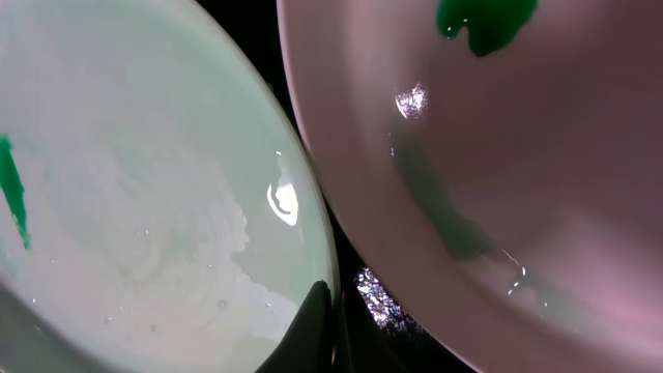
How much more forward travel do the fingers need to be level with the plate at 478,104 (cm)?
0.6 centimeters

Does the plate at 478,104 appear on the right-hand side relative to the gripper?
yes

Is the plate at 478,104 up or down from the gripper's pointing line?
up

